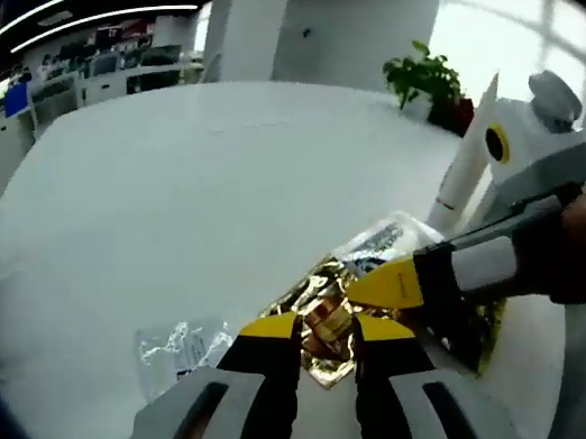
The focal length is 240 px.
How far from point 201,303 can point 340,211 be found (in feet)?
0.527

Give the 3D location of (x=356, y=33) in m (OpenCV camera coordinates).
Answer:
(0.694, -2.219, 2.123)

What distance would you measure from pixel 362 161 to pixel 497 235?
0.964ft

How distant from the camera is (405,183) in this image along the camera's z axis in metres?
0.314

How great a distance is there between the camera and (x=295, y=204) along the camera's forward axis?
240mm

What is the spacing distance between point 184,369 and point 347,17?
3317mm

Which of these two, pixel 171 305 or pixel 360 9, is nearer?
pixel 171 305

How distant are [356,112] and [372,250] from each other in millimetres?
586

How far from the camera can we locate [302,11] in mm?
2447

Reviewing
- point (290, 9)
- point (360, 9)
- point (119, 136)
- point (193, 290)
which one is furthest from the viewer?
point (290, 9)

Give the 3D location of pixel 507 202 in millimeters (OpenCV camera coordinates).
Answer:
(148, -10, 115)

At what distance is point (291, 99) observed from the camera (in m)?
0.666

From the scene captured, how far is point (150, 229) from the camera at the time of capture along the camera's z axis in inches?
7.30

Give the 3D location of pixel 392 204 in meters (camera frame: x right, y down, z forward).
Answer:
(0.117, -0.017, 0.263)

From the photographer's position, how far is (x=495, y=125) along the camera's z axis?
0.097 m

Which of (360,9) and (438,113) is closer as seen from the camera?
(438,113)

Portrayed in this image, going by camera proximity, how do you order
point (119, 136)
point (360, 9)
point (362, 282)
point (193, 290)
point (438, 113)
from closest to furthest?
point (362, 282), point (193, 290), point (119, 136), point (438, 113), point (360, 9)

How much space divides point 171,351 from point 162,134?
36.2 centimetres

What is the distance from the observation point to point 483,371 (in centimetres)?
10.4

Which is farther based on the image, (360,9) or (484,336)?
(360,9)

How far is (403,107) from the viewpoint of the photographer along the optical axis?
0.852 meters

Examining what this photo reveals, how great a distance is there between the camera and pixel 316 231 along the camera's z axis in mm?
212

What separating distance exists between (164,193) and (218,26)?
289.2 cm
